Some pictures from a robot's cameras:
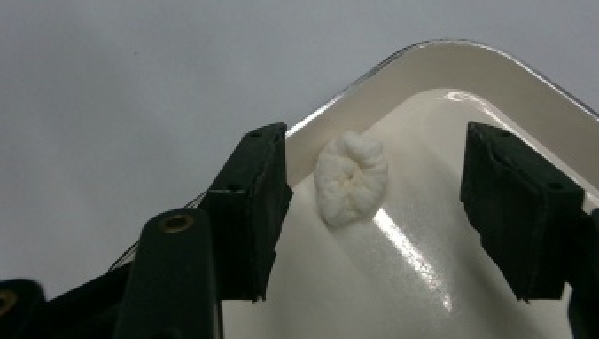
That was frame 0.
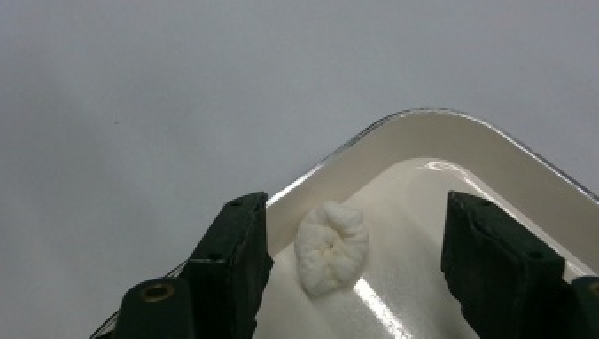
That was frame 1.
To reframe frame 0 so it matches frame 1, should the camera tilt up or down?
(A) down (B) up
B
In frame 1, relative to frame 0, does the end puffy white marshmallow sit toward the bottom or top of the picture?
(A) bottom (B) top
A
